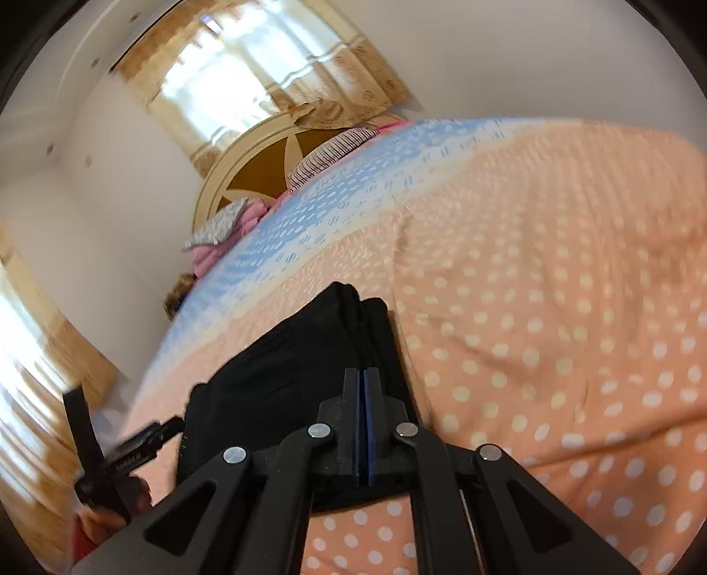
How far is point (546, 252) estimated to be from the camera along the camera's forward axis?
0.161m

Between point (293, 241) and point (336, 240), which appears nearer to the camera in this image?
point (336, 240)

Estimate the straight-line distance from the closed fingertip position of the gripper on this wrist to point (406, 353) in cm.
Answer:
6.5

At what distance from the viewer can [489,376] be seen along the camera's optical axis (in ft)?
0.472

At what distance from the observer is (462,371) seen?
0.507ft

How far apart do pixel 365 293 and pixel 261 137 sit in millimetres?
1828

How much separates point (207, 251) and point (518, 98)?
2.166 meters

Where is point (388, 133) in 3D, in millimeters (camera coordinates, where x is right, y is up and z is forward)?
(160, 848, 1161)

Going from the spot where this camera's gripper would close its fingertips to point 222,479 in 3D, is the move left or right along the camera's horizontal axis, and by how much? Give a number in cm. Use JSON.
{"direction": "left", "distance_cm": 3.6}

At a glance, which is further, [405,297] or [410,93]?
[410,93]

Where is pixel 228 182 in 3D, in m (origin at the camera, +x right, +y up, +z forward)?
(-0.918, 0.882, 1.671)

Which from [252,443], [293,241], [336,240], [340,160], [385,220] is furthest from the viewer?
[340,160]

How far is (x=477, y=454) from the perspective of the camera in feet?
0.212

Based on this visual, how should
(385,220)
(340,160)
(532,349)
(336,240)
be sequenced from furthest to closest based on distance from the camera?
(340,160), (336,240), (385,220), (532,349)

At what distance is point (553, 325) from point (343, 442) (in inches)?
5.18

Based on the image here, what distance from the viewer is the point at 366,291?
265 mm

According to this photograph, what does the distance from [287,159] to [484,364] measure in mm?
1903

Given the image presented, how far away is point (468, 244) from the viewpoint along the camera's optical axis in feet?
0.722

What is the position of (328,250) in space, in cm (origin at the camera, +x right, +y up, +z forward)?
(-4.5, 8.9, 44.1)

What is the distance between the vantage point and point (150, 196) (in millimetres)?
1630

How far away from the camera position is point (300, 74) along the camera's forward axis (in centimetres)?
134.5

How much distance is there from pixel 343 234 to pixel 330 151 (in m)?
1.231

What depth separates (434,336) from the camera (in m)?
0.178

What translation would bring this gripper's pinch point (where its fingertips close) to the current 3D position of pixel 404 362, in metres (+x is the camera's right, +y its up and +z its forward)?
(0.032, -0.003, 0.052)

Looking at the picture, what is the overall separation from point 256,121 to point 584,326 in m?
2.076

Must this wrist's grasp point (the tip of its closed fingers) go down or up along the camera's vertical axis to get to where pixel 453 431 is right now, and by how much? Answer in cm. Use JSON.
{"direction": "down", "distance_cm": 3.4}

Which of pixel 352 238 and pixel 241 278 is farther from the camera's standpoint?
pixel 241 278
